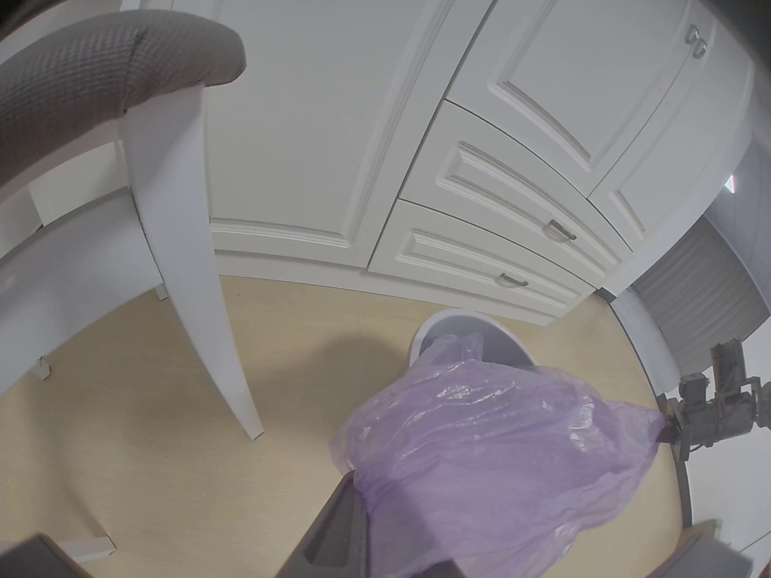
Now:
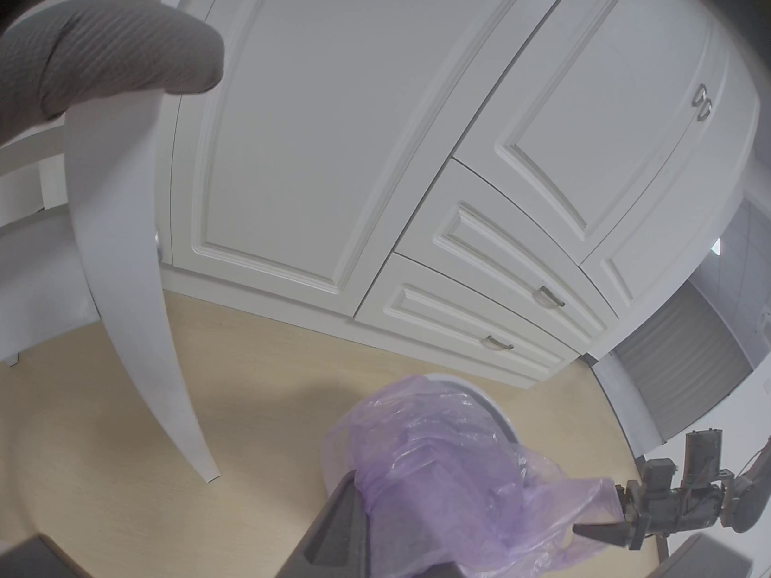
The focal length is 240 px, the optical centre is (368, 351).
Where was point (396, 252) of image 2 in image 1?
[401, 199]
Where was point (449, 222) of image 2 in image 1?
[450, 163]
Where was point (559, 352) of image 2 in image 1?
[574, 287]
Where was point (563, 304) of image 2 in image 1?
[574, 237]
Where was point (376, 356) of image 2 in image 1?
[393, 304]
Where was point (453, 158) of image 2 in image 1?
[446, 100]
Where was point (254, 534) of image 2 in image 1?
[301, 480]
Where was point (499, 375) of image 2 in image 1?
[515, 313]
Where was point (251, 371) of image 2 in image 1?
[277, 332]
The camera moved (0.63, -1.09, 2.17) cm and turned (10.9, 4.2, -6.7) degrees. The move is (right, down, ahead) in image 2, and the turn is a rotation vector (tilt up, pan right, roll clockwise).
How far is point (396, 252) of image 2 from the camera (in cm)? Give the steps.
Same point in image 1: (401, 199)
Lens distortion: too large to triangulate
Depth by eye ≈ 41.5 cm
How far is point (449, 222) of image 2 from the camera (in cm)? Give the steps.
Same point in image 1: (450, 163)
Lens distortion: too large to triangulate
Depth by eye ≈ 36.7 cm
